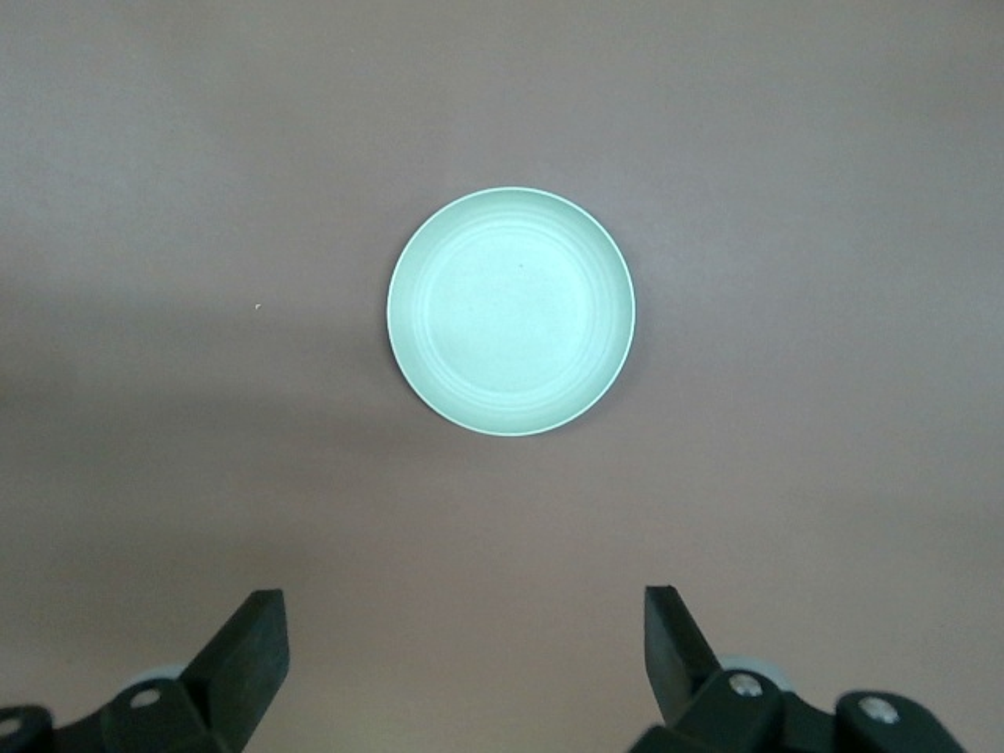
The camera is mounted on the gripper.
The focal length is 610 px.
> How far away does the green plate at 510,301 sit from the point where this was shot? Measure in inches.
22.3
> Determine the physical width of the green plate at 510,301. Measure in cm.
22.5
